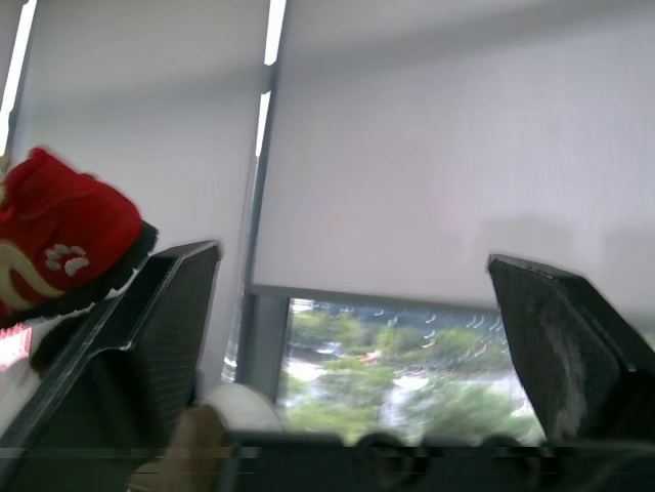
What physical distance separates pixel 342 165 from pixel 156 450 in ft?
2.51

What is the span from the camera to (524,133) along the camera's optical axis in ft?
2.20

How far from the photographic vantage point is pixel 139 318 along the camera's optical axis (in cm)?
6.5

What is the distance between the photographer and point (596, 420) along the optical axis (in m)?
0.07

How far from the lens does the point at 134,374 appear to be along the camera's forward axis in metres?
0.06

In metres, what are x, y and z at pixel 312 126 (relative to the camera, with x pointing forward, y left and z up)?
(0.836, 0.031, 0.247)

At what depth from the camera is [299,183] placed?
2.753 ft

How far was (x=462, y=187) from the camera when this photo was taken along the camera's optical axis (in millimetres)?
709

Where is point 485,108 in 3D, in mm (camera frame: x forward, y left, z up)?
(705, -281, 242)

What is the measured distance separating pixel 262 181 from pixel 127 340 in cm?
82.3

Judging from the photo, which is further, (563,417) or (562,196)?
(562,196)

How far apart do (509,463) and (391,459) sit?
1.6 cm

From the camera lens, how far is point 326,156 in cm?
82.1

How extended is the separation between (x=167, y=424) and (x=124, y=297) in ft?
0.08

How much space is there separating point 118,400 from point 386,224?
717 millimetres

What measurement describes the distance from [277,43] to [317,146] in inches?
10.08

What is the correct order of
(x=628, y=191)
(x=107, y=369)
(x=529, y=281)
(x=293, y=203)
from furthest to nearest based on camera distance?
(x=293, y=203) → (x=628, y=191) → (x=529, y=281) → (x=107, y=369)

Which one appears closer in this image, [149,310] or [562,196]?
[149,310]

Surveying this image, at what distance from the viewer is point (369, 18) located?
80.8cm

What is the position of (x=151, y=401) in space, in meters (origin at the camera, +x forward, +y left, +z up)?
(0.068, 0.030, -0.027)

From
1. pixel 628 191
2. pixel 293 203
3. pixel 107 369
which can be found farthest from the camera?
pixel 293 203

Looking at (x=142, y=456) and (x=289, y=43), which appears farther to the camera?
(x=289, y=43)

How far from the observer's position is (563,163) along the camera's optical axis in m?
0.64
